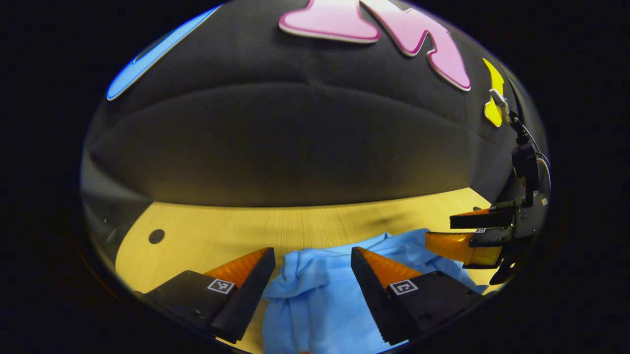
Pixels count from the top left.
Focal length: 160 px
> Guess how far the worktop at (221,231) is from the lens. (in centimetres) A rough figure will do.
24
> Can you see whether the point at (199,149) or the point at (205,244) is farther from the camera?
point at (205,244)
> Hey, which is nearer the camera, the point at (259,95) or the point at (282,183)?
point at (259,95)
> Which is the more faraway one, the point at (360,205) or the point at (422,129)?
point at (360,205)
